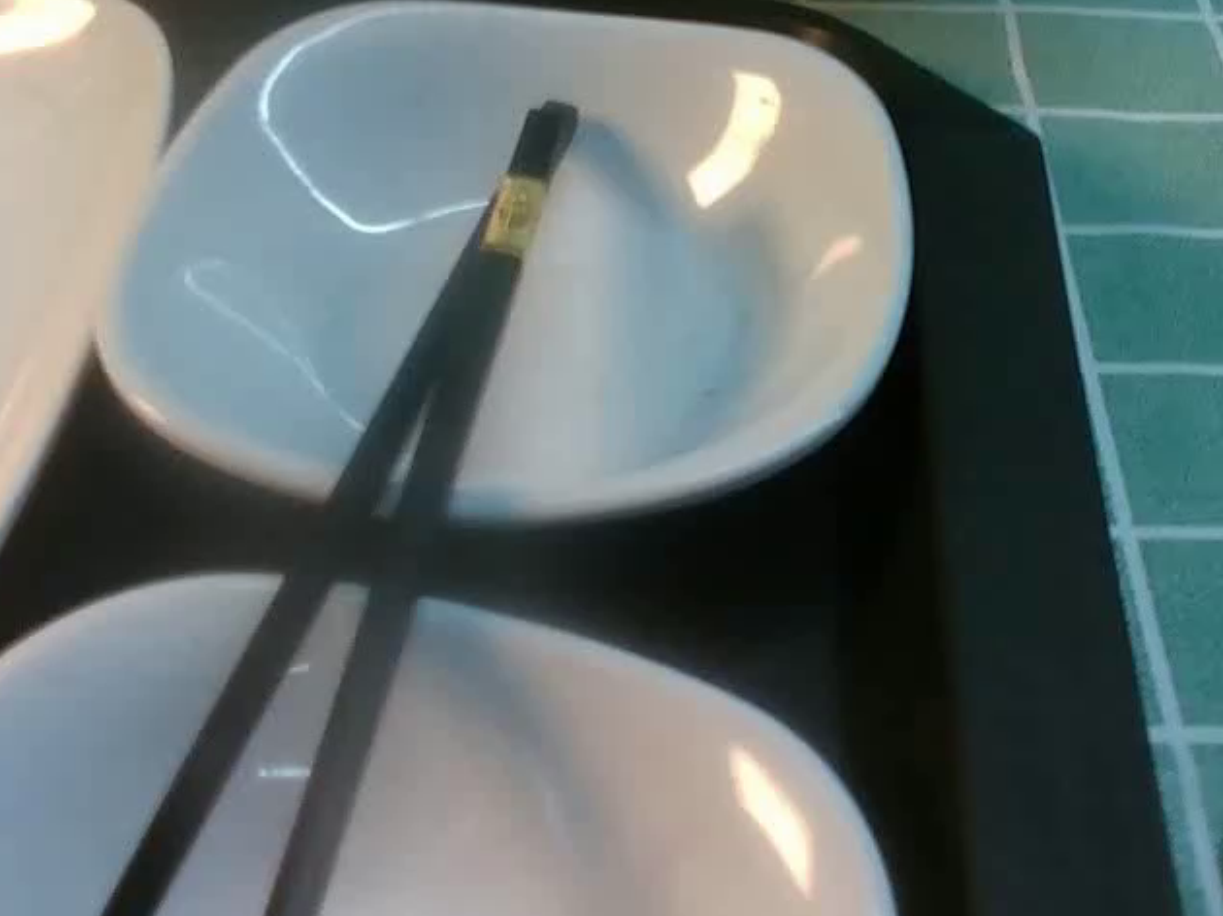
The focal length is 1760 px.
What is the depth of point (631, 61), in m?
0.333
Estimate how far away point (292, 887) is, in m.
0.212
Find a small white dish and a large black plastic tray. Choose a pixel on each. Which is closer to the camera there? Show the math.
Small white dish: pixel (713, 292), depth ~ 31.8 cm
Large black plastic tray: pixel (876, 592), depth ~ 26.6 cm
Compare the depths: 26.6 < 31.8
Closer to the camera: large black plastic tray
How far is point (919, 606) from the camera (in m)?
0.251
